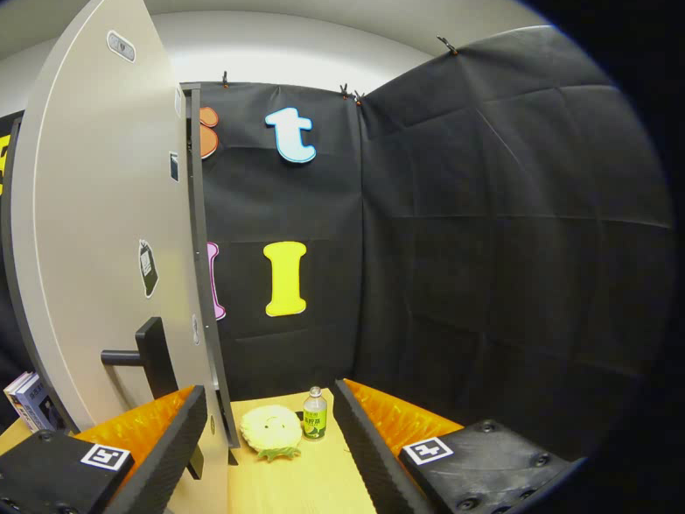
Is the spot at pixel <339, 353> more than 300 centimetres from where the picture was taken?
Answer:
Nope.
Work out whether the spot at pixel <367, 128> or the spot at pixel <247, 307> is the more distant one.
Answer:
The spot at pixel <367, 128>.
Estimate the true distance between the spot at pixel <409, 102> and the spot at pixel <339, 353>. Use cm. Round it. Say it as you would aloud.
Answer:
One hundred twenty-one centimetres.
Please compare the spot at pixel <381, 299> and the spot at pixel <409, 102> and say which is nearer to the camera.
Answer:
The spot at pixel <409, 102>.
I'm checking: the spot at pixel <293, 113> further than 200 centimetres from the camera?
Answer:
Nope.
